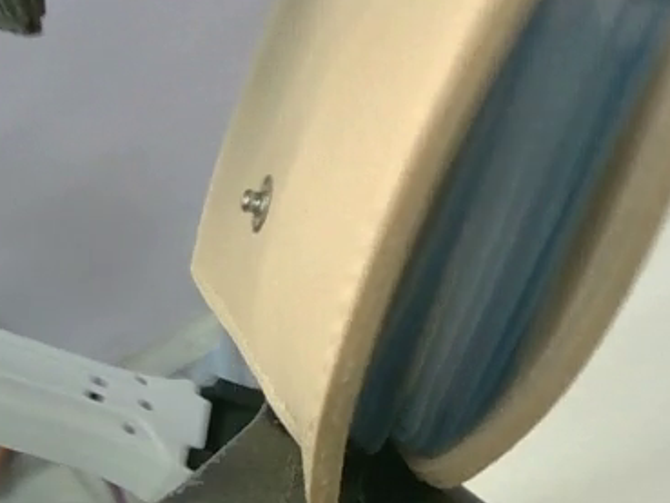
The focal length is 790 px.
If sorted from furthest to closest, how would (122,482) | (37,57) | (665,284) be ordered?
(37,57) > (665,284) > (122,482)

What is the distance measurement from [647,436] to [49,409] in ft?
1.167

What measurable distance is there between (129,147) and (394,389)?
63.0cm

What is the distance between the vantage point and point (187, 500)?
0.078 m

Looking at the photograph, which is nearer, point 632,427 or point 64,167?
point 632,427

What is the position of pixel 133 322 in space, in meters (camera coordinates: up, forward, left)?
(-0.074, 0.807, 0.208)

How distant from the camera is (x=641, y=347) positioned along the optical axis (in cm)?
53.0

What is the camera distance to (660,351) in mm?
521

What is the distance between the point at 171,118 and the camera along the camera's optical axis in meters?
0.687

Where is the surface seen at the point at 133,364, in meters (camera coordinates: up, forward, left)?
(-0.119, 0.820, 0.212)

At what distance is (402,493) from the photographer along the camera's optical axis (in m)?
0.082

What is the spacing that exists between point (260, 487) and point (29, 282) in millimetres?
730

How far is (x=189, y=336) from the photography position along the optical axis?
0.799m

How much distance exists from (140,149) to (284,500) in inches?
25.57

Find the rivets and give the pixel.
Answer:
(253,202)

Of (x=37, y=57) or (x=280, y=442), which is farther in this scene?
(x=37, y=57)

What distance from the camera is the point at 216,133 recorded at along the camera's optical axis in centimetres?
70.4

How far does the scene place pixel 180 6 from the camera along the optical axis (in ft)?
2.078
